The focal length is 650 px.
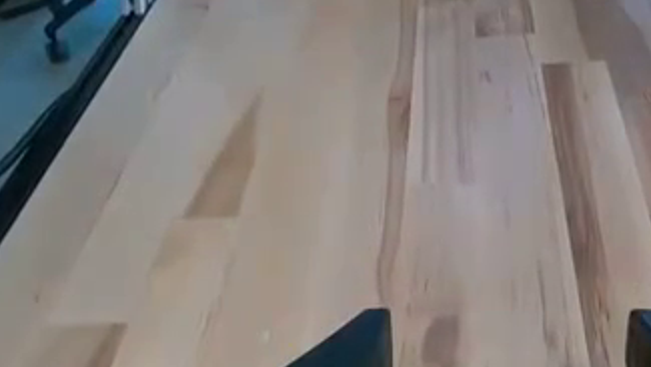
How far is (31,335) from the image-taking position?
0.353m

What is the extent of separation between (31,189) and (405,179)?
9.12 inches

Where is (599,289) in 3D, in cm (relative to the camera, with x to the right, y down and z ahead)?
(13.1, 5.1, 29.0)

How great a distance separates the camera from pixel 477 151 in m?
0.383

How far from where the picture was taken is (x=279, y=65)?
1.636 feet

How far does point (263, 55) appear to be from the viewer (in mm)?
515

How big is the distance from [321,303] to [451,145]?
13.1 centimetres

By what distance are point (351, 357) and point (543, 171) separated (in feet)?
0.987

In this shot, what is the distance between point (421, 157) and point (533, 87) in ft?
0.321

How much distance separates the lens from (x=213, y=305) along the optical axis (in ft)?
1.118

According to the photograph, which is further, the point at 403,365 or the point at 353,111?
the point at 353,111

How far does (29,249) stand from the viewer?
1.317 feet

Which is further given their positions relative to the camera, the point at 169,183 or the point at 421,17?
the point at 421,17

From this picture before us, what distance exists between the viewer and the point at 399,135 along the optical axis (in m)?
0.410

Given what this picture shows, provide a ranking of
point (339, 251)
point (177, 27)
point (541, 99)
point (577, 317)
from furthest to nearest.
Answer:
point (177, 27) > point (541, 99) > point (339, 251) > point (577, 317)

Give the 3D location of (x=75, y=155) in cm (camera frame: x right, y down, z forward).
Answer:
(-15.6, -1.7, 46.2)

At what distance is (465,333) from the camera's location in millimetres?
292

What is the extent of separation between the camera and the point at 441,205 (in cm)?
35.6

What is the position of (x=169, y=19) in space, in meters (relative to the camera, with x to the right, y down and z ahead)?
(-0.124, -0.135, 0.588)

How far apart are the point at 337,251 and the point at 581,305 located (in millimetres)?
130

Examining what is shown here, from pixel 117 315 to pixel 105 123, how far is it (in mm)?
177

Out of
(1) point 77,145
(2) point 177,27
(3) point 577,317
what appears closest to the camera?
(3) point 577,317

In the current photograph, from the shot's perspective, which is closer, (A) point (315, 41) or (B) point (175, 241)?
(B) point (175, 241)
